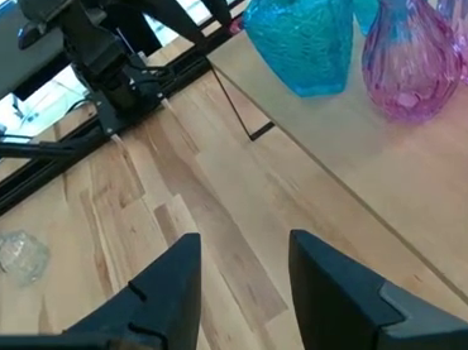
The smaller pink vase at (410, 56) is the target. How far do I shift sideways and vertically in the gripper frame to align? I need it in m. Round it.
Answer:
Go 0.11 m right and 0.04 m up.
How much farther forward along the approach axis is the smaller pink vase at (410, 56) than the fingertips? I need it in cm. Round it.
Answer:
Approximately 17 cm.
